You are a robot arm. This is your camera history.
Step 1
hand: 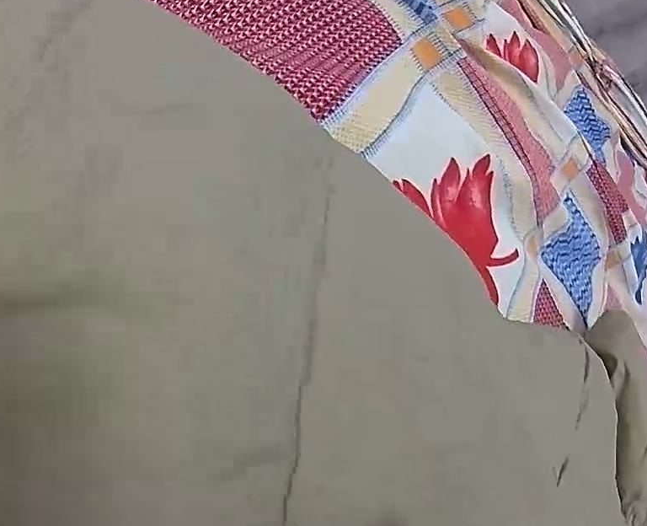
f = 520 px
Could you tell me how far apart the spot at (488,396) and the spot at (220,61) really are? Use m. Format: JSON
{"answer_m": 0.157}
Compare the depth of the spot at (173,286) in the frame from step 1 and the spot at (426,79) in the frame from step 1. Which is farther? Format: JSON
{"answer": "spot at (426,79) in the frame from step 1"}
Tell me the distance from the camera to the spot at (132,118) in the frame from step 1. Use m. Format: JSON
{"answer_m": 0.133}
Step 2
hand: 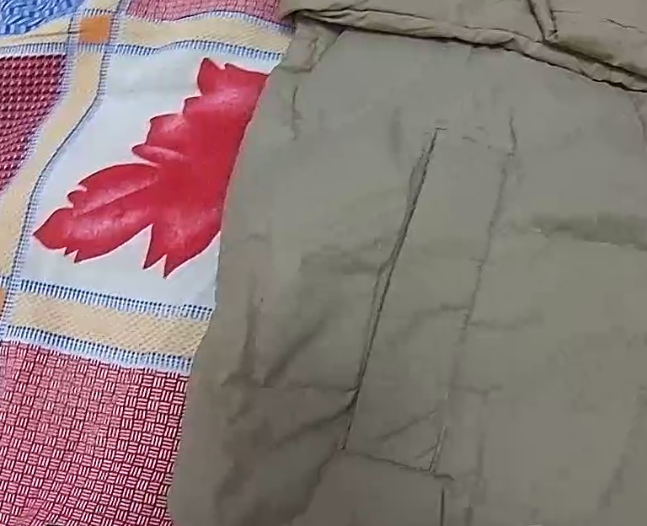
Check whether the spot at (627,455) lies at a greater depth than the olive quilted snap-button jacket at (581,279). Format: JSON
{"answer": false}
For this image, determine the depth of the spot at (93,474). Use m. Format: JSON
{"answer_m": 0.196}
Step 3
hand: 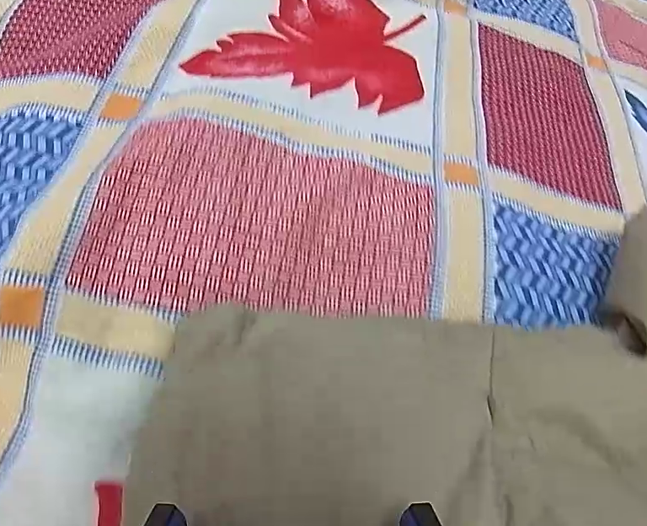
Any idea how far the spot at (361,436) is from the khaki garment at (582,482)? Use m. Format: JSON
{"answer_m": 0.074}
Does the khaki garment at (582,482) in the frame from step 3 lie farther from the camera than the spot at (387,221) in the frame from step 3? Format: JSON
{"answer": false}
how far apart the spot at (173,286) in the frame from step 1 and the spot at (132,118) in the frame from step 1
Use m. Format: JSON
{"answer_m": 0.053}
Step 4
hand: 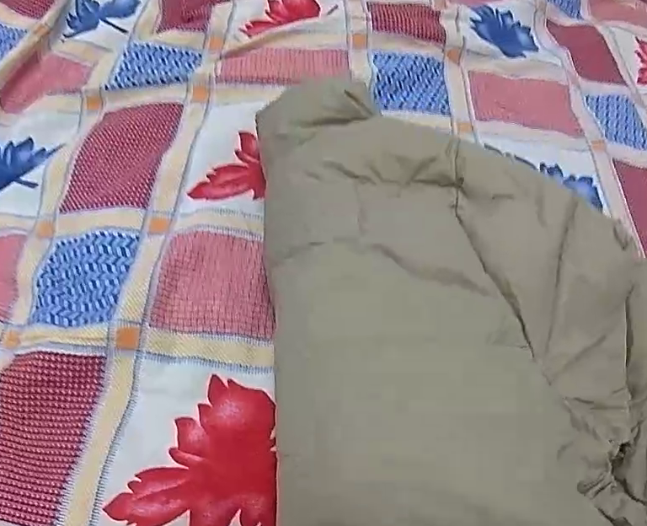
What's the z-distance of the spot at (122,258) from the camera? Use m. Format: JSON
{"answer_m": 0.419}
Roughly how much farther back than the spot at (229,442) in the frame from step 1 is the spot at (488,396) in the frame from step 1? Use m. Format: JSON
{"answer_m": 0.083}
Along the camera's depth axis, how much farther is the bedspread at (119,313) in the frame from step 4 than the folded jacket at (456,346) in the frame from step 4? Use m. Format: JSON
{"answer_m": 0.098}
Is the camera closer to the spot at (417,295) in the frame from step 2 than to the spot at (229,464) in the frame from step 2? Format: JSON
{"answer": false}
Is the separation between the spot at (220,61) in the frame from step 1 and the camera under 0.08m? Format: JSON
{"answer": false}
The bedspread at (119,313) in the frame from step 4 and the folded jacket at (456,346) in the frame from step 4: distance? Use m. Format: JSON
{"answer_m": 0.255}
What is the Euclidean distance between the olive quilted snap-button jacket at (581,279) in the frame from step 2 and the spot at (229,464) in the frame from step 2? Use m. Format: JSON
{"answer_m": 0.160}
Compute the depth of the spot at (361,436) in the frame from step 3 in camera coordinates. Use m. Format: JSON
{"answer_m": 0.138}
